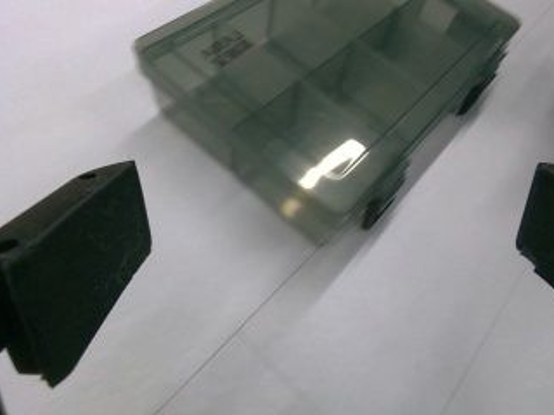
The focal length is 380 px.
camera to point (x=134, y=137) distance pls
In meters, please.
0.220

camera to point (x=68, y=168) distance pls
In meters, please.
0.207

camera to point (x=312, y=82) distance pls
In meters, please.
0.212

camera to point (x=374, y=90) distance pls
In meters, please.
0.225

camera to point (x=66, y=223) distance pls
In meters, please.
0.068

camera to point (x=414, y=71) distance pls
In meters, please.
0.249

